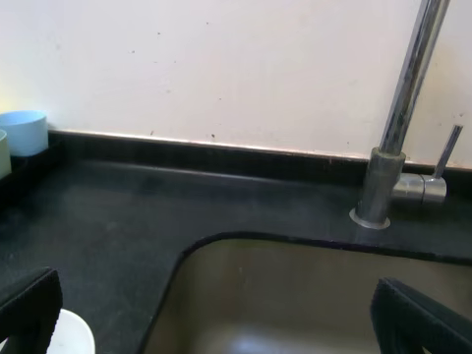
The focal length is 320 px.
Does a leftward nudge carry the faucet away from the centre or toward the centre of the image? toward the centre
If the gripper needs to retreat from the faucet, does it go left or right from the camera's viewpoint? left
